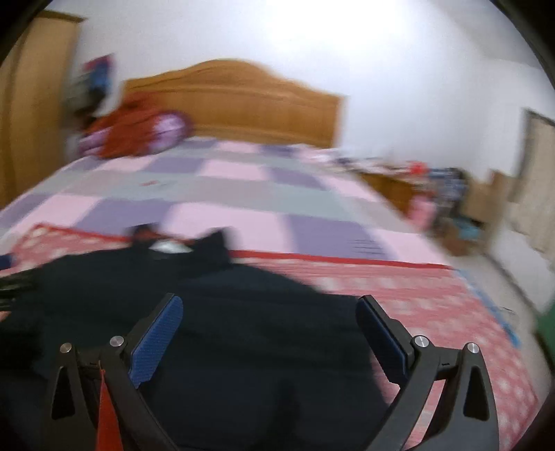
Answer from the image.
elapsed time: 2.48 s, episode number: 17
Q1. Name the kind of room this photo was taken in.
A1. A bedroom

Q2. Distance of the point at 290,148 from the lens? Reply in plain English.
A2. Seen from the camera, the point at 290,148 lies at a depth of 1.61 m.

Q3. Am I right that the point at 155,69 is closer to the camera than the cluttered low cabinet at 416,184, or not?
A3. yes

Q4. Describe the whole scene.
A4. Two gripper fingers with blue inner pads reach toward a dark piece of clothing spread on a red and white patterned surface. Behind it is a bed with a checked cover in pale pink, purple and grey, and a wooden headboard against a white wall. Blurry wooden furniture and assorted items stand along the right side.

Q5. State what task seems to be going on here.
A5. The gripper seems to be handling or folding a dark garment laid out in front of it.

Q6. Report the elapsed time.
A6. 2.48 s

